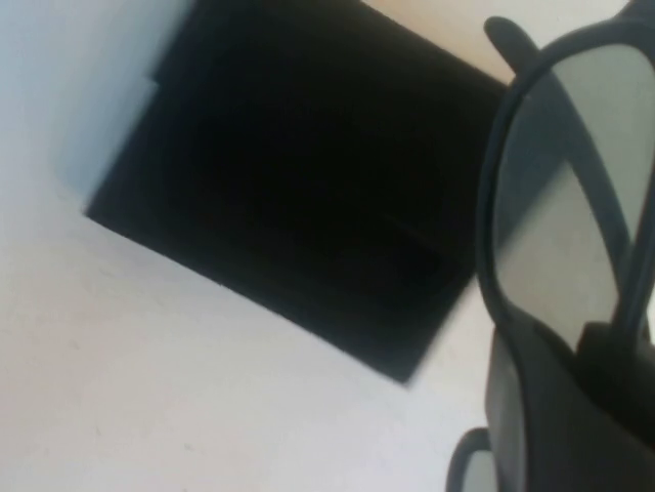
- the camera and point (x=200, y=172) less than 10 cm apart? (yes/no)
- no
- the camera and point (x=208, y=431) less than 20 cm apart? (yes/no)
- no
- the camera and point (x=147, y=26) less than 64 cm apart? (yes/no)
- yes
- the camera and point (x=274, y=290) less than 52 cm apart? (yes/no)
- yes
